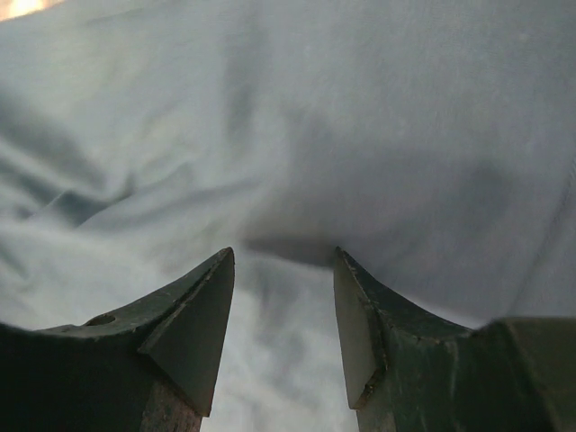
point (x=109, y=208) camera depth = 20 cm
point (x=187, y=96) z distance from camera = 15 cm
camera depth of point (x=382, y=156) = 13 cm
